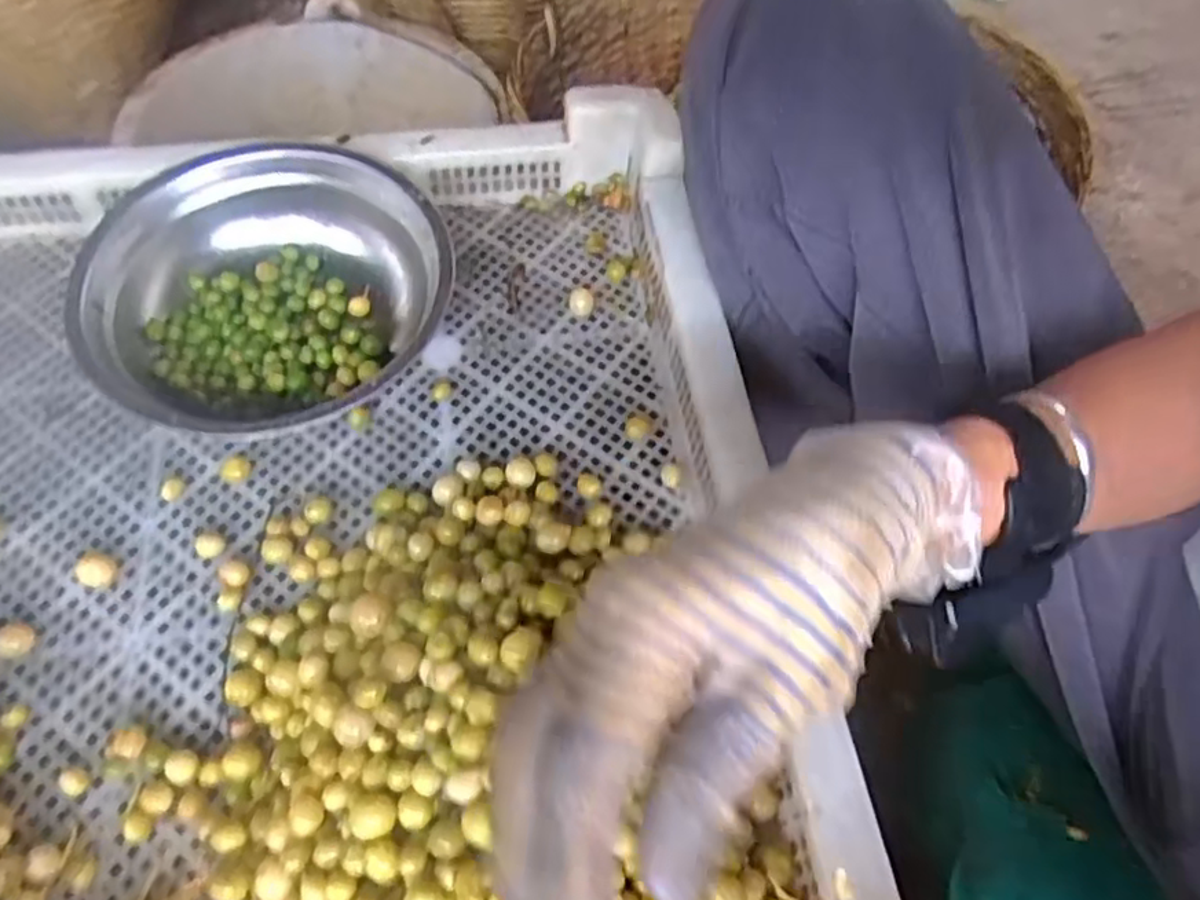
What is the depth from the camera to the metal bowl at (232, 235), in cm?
42.8
